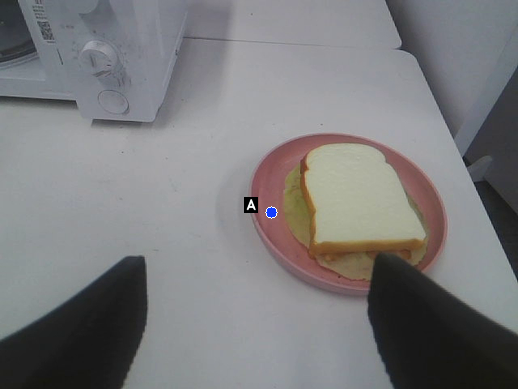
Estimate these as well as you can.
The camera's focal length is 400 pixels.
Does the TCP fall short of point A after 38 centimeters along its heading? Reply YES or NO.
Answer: NO
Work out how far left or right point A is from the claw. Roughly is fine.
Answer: Right by 2 centimeters
